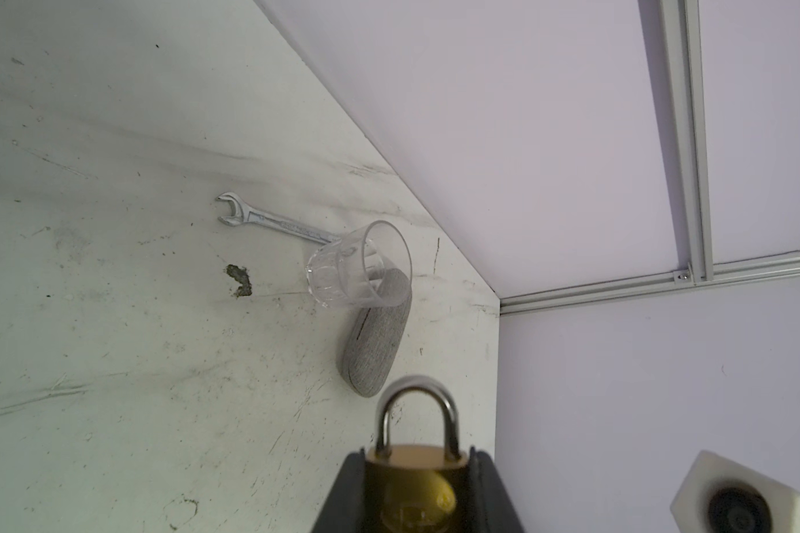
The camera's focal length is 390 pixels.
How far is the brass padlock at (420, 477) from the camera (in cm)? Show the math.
True size: about 2.2 cm
Edges: (365, 478), (466, 477)
Size in pixels = sqrt((466 - 365)^2 + (478 - 477)^2) = 101 px
Depth = focal length * true size / size in pixels = 390 * 2.2 / 101 = 8.5 cm
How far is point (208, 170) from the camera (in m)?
0.348
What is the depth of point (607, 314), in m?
0.790
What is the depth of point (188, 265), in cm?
31.7
